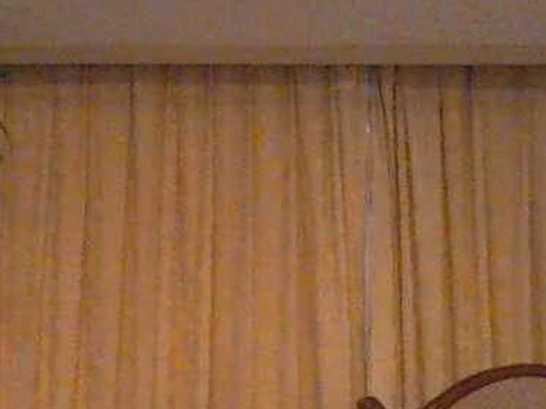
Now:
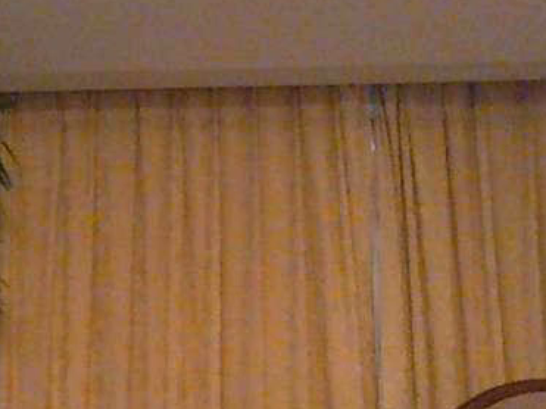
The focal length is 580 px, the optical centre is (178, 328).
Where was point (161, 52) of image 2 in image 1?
[156, 26]
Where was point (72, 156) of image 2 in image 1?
[64, 131]
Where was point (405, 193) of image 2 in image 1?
[399, 176]
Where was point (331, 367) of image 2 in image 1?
[321, 349]
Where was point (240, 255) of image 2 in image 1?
[232, 235]
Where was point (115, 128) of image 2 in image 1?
[109, 104]
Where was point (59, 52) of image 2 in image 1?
[52, 23]
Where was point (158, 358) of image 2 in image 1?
[147, 337]
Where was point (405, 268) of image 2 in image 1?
[397, 252]
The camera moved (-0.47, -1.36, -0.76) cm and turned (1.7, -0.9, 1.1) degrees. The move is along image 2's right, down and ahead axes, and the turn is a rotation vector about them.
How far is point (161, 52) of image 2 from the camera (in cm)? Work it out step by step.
Match in image 1: (156, 26)
Lens distortion: small
With the camera's turn undone = (156, 26) rotated by (-1.7, 0.9, -1.1) degrees = (160, 48)
Parallax in y = 48 - 52 = -4 px, too small to triangulate
Depth by eye: about 212.3 cm
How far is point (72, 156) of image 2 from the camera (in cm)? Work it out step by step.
Match in image 1: (64, 131)
Lens distortion: small
With the camera's turn undone = (64, 131) rotated by (-1.7, 0.9, -1.1) degrees = (71, 153)
Parallax in y = 153 - 156 = -3 px, too small to triangulate
Depth by eye: about 247.5 cm
